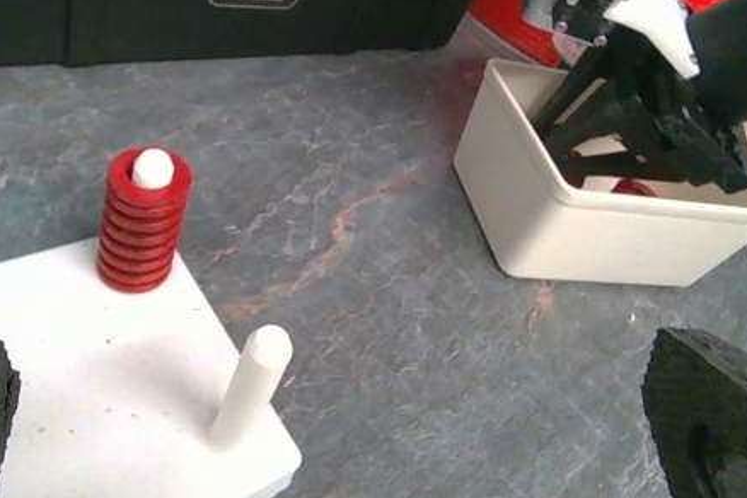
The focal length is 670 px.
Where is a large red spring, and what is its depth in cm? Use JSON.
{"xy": [145, 207], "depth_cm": 24.1}
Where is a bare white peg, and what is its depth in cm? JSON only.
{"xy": [266, 352], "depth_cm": 19.7}
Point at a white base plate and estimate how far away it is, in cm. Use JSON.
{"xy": [111, 476], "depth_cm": 21.4}
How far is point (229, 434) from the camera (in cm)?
22.3
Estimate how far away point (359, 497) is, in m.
0.245
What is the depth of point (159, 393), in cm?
24.0
